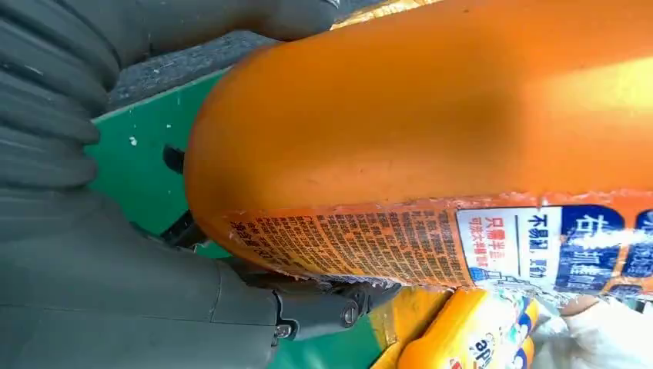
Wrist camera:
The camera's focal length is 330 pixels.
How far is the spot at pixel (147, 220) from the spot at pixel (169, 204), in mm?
14
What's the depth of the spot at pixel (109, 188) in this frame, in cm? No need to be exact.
17
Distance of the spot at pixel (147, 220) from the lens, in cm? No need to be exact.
18
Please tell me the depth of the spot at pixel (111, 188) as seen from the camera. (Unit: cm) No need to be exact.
17
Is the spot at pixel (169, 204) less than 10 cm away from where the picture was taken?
no
